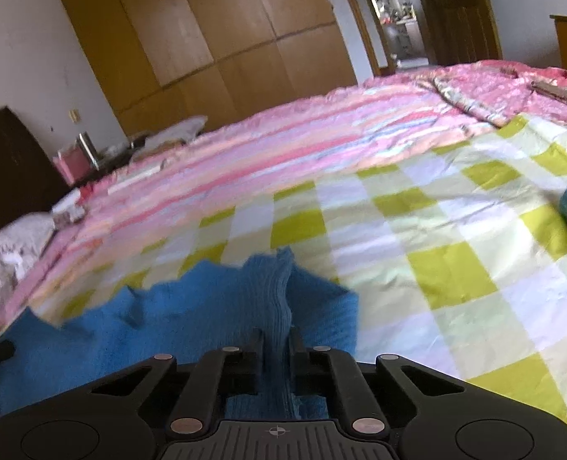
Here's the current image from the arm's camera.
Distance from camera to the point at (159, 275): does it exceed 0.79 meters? No.
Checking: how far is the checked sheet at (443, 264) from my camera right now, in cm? Approx. 21.0 centimeters.
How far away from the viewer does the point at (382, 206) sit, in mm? Approx. 302 millimeters.
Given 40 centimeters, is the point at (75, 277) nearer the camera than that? No.
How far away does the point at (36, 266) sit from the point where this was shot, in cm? Approx. 58.9 centimeters.
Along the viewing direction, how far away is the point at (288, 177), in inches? Approx. 17.7 inches.
